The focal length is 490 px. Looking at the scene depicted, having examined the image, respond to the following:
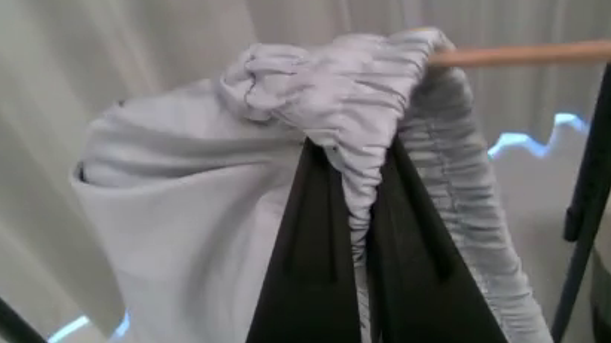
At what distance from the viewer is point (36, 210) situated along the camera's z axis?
3.611ft

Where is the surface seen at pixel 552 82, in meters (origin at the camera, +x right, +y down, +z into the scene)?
(0.735, -0.265, 1.420)

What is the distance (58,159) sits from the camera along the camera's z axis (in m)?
1.07

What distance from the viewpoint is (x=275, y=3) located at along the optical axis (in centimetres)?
101.6

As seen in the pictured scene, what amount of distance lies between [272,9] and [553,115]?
1014 mm

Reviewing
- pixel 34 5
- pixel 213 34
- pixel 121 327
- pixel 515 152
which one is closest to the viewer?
pixel 34 5

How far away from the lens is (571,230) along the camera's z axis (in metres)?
0.78

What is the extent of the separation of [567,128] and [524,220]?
1.377 ft

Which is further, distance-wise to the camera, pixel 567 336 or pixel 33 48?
pixel 567 336

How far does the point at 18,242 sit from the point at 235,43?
66.7 cm

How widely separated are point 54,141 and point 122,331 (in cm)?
59.0

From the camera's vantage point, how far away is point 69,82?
3.193 feet

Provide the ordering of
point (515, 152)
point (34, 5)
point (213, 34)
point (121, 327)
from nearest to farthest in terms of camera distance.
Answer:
point (34, 5) → point (213, 34) → point (121, 327) → point (515, 152)

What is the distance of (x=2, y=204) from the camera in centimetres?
103.8

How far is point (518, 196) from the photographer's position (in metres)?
1.46

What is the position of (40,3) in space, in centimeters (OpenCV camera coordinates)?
(-48.8, -31.0, 87.3)

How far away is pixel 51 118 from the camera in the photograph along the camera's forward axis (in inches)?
39.58

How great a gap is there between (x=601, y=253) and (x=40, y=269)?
3.978ft

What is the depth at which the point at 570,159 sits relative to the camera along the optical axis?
151.2 cm

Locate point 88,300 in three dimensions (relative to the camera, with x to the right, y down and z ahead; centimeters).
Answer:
(-56.5, 33.7, 127.6)

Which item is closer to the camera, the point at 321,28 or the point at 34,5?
the point at 34,5

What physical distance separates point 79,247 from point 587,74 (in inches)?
59.75

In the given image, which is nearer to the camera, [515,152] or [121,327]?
[121,327]
